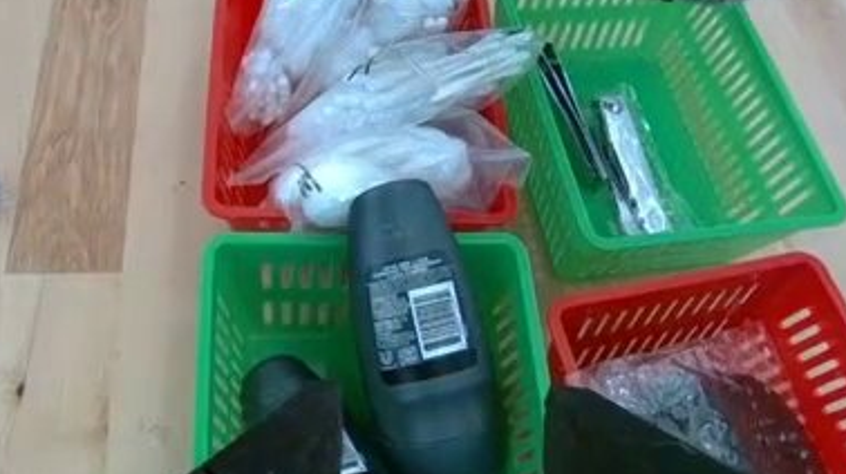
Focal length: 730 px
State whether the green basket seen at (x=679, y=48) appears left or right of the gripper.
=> right
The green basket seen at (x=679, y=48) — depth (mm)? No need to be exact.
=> 363
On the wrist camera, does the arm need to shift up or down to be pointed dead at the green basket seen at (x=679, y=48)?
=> up
